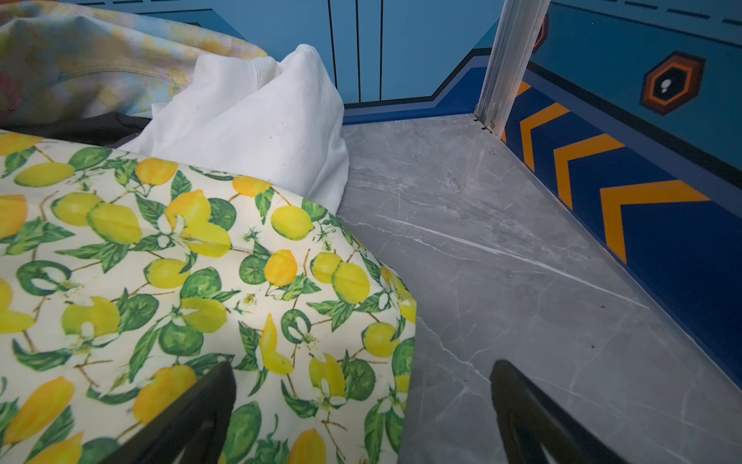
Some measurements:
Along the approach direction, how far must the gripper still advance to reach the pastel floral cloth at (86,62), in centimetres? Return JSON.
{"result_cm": 25.3}

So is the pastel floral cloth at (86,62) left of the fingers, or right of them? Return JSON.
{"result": "left"}

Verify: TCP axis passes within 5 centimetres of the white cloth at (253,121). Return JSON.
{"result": false}

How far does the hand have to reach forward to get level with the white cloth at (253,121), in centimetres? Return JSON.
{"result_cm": 14.4}

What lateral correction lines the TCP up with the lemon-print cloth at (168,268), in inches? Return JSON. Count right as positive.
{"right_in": -4.4}

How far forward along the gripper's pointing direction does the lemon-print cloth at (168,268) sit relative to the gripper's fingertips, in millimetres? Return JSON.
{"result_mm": 65}

